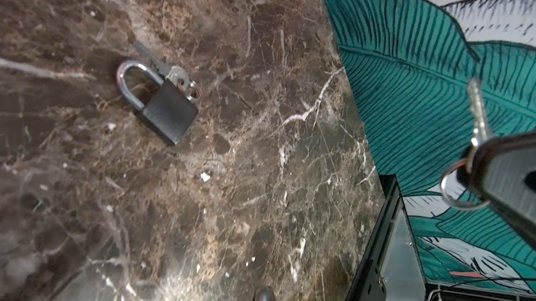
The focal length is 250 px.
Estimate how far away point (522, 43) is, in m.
0.326
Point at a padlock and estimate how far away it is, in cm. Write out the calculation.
Location: (169, 112)
Endpoints: (140, 114), (168, 79)
Apparent size = sqrt((168 - 140)^2 + (114 - 79)^2) = 45 px
Real size ≈ 3.0 cm
Distance from the camera = focal length * real size / apparent size = 250 * 3.0 / 45 = 16.7 cm
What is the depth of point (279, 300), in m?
0.232
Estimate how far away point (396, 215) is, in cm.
49.0
